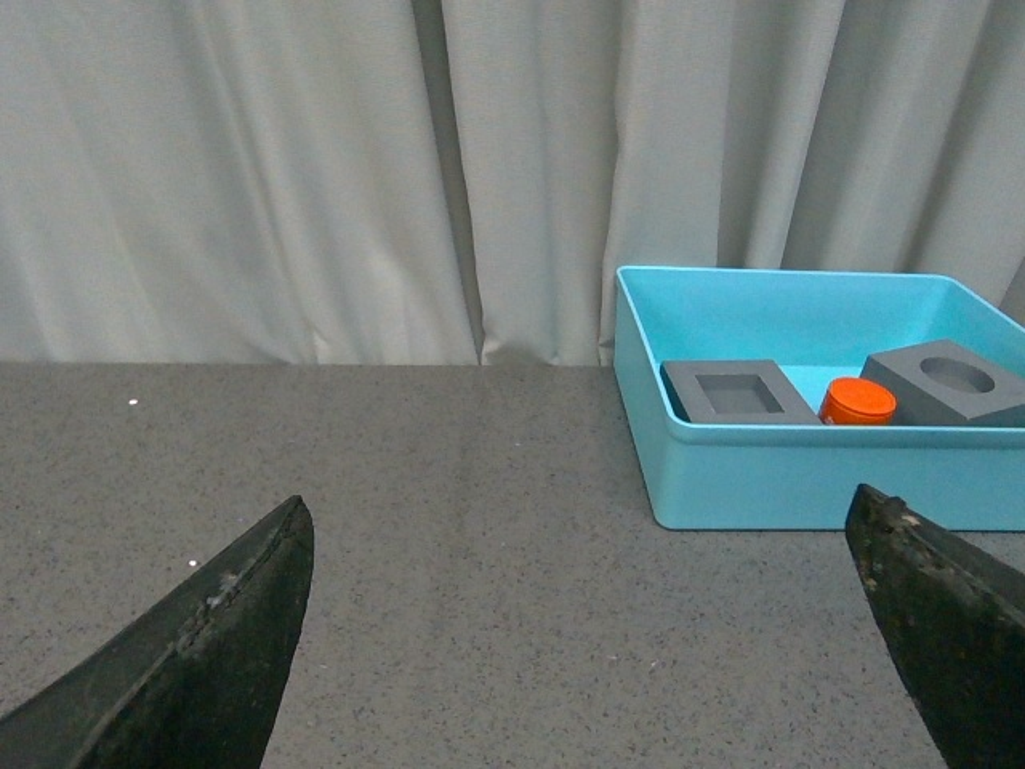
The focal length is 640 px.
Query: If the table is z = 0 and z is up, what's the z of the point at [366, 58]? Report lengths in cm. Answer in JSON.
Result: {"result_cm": 27.4}
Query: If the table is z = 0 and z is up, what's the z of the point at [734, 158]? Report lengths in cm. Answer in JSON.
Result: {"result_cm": 20.2}
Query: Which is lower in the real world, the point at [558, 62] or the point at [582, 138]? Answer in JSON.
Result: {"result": "point at [582, 138]"}
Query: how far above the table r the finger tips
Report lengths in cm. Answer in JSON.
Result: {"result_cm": 26.4}
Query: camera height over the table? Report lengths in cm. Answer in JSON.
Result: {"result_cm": 33.6}
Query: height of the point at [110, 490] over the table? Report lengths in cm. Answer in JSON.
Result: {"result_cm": 0.0}
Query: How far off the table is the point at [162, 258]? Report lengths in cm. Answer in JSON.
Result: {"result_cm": 11.2}
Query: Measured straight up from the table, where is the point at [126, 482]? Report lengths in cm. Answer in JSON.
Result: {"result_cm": 0.0}
